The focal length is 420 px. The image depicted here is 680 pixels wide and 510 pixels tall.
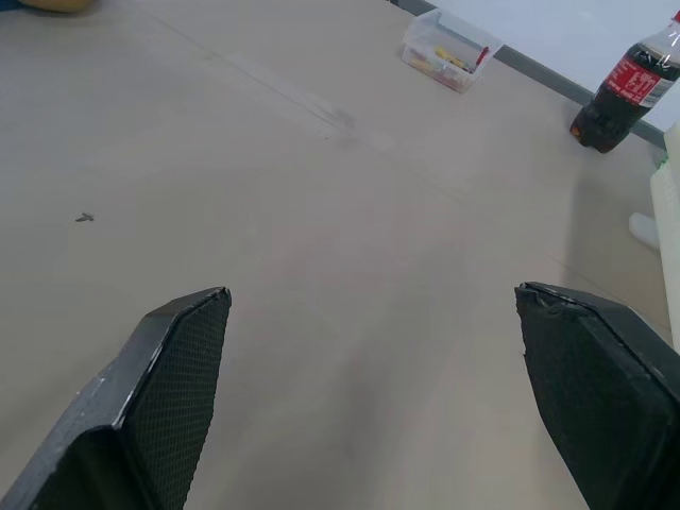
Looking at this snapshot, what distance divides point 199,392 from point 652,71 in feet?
1.803

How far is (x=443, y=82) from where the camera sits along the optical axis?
1.604 ft

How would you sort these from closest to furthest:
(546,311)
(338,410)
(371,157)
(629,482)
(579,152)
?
1. (629,482)
2. (546,311)
3. (338,410)
4. (371,157)
5. (579,152)

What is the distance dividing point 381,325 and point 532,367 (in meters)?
0.137

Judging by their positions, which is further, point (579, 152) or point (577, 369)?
point (579, 152)

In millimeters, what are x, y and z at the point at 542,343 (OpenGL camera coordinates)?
(43, -18, -85)

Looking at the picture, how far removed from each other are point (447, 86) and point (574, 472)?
48.8 centimetres

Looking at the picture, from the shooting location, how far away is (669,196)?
0.271 metres

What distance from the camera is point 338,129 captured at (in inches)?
13.77

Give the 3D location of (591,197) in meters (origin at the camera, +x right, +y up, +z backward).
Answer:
(0.262, 0.059, -0.418)

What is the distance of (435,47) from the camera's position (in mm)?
525

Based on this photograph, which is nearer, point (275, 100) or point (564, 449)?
point (564, 449)

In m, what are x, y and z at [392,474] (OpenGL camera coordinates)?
(0.024, -0.089, -0.167)

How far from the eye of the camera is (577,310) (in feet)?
0.244

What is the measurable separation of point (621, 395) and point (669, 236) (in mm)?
250

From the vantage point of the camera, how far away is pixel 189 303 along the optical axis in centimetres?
8.3

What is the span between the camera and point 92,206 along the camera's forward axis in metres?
0.215

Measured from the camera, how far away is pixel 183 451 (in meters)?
0.070

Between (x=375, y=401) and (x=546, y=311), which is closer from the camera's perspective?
(x=546, y=311)

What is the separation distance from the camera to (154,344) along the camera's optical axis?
0.222 feet

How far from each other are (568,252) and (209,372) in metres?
0.333

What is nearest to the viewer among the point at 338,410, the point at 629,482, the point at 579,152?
the point at 629,482

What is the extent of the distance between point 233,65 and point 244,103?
0.061 meters
